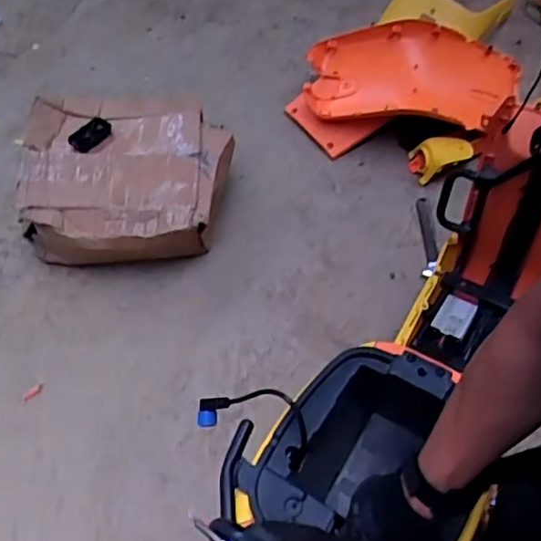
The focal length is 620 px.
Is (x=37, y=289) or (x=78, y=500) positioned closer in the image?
(x=78, y=500)

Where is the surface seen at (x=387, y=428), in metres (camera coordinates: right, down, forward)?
(0.199, 0.269, 1.054)

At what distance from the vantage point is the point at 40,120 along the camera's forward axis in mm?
1509

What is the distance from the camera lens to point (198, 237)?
152.7 cm

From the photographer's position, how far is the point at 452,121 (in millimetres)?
1772

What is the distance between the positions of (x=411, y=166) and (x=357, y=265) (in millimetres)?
366

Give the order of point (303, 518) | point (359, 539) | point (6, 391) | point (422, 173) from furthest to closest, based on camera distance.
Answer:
point (422, 173), point (6, 391), point (303, 518), point (359, 539)

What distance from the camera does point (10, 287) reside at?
4.973 feet

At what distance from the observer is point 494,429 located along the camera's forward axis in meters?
0.544

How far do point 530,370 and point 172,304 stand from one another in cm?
111.9

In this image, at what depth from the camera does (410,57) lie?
1.781m

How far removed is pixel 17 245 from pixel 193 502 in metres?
0.805

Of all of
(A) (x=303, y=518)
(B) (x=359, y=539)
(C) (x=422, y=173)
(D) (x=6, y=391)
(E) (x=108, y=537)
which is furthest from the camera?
(C) (x=422, y=173)

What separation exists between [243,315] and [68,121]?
2.134 ft

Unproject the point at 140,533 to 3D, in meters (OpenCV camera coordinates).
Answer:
(-0.267, 0.537, 1.266)

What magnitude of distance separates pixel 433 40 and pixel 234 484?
4.758ft

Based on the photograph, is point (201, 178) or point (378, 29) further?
point (378, 29)

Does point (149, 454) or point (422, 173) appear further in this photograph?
point (422, 173)

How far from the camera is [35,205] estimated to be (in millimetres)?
1425

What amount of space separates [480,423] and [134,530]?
947 mm

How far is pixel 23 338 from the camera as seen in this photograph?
1481 millimetres

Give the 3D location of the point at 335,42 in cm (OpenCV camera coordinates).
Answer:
(19.4, -68.2, 183.5)

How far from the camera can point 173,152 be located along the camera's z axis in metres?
1.508
